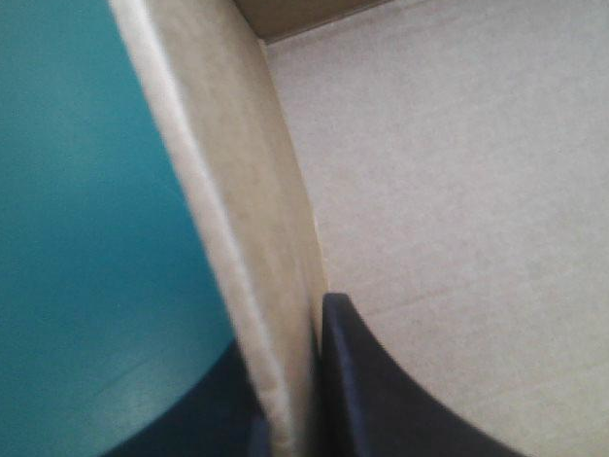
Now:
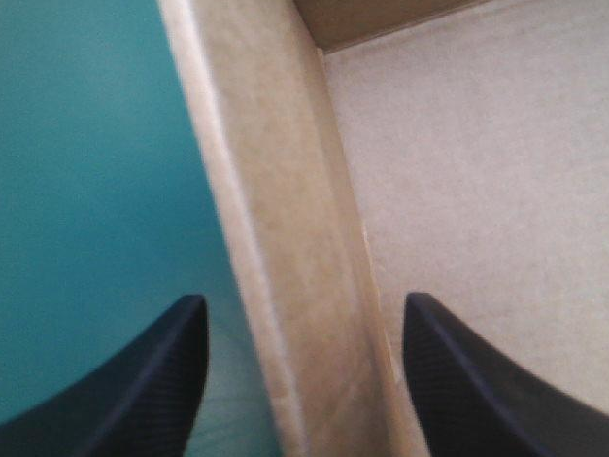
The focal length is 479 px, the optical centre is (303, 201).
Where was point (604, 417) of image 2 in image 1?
on the gripper
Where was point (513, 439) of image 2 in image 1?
on the gripper
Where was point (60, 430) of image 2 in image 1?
on the gripper
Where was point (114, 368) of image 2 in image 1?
on the gripper
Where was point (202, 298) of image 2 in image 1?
on the gripper
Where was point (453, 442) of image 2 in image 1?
on the gripper
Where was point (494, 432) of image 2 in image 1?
on the gripper
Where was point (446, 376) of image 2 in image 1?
on the gripper
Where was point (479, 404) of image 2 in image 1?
on the gripper
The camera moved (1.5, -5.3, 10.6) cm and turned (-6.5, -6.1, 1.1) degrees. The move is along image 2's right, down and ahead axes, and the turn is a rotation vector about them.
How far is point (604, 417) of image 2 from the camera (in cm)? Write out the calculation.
In image 1: it moves with the camera, so can't triangulate
Estimated depth: about 6.8 cm
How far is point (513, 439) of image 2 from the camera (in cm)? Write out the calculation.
In image 1: it moves with the camera, so can't triangulate
Estimated depth: about 6.2 cm
